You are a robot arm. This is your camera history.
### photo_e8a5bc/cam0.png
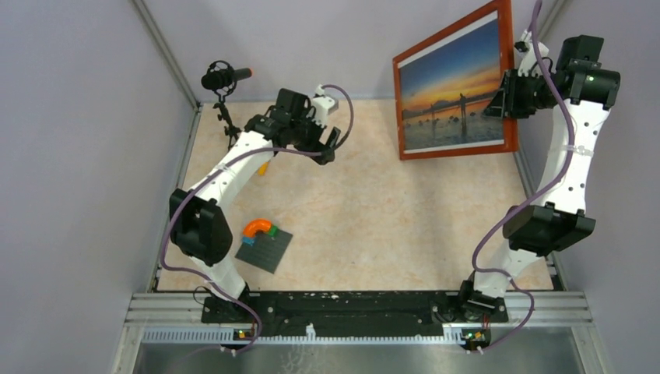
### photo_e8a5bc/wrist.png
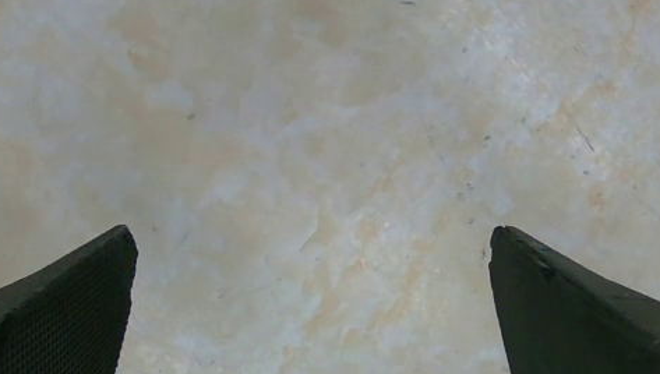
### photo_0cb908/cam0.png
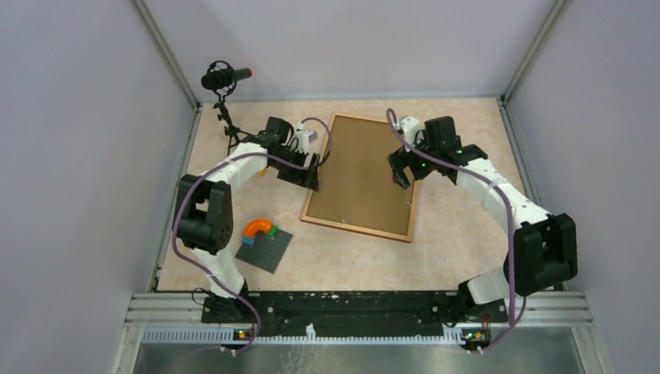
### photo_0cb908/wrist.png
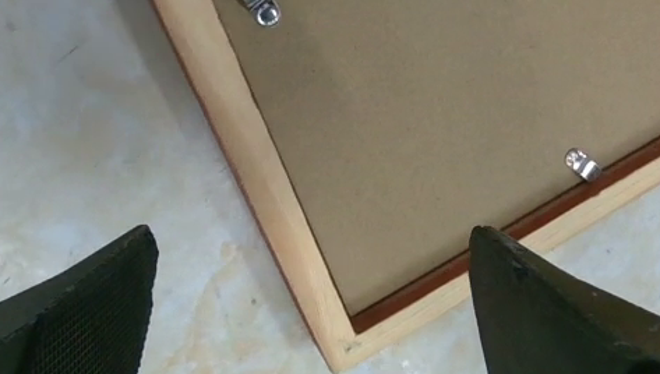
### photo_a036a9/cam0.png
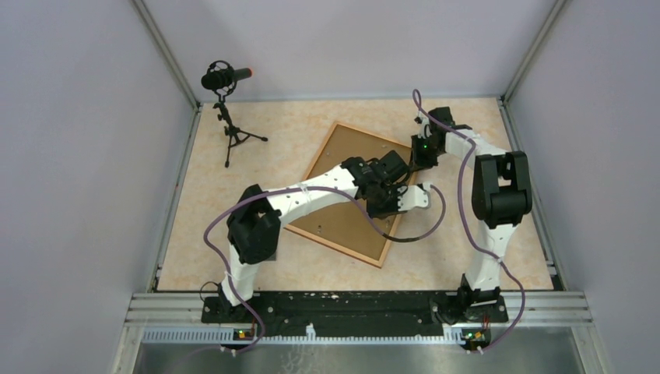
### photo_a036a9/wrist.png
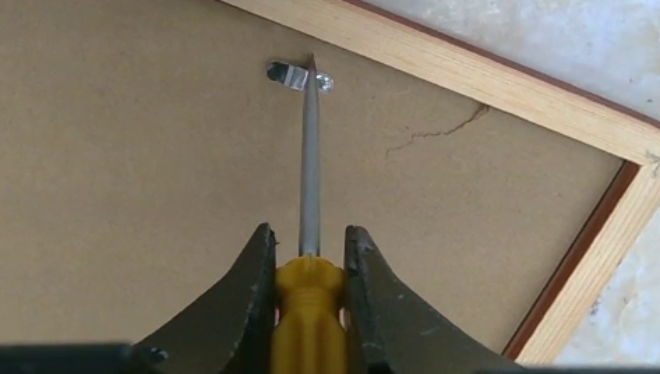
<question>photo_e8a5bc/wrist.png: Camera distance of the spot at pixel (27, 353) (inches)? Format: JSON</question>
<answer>{"answer_in": 3.6}</answer>
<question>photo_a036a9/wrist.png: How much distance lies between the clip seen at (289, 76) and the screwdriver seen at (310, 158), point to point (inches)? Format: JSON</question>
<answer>{"answer_in": 1.8}</answer>
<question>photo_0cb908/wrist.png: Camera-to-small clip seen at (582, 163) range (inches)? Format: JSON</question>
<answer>{"answer_in": 10.0}</answer>
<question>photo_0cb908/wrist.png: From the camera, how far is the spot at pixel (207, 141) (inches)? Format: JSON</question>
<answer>{"answer_in": 7.7}</answer>
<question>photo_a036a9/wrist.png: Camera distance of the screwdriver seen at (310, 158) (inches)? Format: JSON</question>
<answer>{"answer_in": 7.0}</answer>
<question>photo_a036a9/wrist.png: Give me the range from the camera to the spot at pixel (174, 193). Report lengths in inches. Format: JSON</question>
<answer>{"answer_in": 9.2}</answer>
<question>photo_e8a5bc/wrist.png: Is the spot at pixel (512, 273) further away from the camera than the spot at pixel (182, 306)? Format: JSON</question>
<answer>{"answer": false}</answer>
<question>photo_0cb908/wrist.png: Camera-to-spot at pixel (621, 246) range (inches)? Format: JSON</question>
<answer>{"answer_in": 11.7}</answer>
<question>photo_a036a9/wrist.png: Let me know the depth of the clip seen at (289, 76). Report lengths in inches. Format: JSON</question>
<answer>{"answer_in": 8.3}</answer>
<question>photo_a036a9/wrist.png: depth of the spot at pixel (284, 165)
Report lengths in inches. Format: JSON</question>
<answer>{"answer_in": 8.9}</answer>
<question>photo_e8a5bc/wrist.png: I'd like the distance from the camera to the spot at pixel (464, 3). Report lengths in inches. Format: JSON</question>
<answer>{"answer_in": 12.5}</answer>
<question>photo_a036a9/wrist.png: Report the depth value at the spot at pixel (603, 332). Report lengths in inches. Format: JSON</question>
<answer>{"answer_in": 10.3}</answer>
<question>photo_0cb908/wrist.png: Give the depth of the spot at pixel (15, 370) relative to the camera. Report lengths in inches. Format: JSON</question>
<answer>{"answer_in": 3.1}</answer>
